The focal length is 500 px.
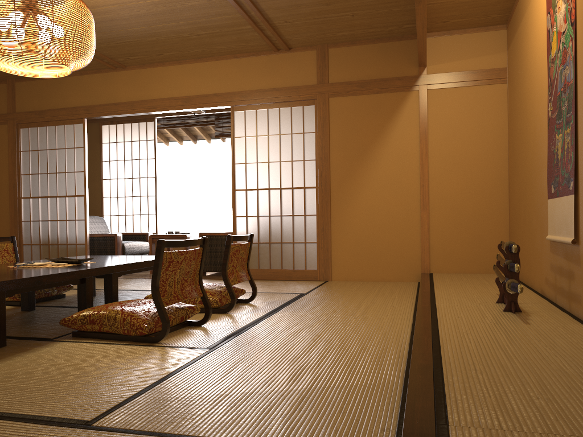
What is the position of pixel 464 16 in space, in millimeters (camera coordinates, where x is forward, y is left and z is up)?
(4649, -1591, 1957)

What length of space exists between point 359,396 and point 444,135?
150 inches

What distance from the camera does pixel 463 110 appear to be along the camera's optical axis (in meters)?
4.98

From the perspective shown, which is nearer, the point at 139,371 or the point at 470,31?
the point at 139,371

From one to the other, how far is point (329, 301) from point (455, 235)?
1774mm

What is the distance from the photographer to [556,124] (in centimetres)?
303

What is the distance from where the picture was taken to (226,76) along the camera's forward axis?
562 cm

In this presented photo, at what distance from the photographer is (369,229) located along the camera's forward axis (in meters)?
5.23

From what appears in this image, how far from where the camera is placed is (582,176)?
257 centimetres

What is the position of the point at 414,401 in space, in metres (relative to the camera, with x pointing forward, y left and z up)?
(1.47, -0.36, -0.50)

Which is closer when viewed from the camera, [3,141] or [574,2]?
[574,2]

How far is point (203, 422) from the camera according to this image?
5.17ft

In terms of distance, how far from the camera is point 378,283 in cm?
510

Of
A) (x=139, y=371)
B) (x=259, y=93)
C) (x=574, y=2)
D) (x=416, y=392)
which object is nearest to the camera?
(x=416, y=392)

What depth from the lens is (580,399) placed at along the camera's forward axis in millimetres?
1462

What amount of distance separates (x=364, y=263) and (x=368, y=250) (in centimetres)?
14

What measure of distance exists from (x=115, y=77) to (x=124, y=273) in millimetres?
3224

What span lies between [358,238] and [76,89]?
12.7ft

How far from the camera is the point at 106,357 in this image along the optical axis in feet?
7.82

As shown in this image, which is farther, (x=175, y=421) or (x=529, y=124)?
(x=529, y=124)

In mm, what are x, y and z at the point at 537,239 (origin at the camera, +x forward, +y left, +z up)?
(3655, -1779, -77)

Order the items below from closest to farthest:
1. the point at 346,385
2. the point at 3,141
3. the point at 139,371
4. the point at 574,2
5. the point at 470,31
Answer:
the point at 346,385 < the point at 139,371 < the point at 574,2 < the point at 470,31 < the point at 3,141

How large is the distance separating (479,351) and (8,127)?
641 cm
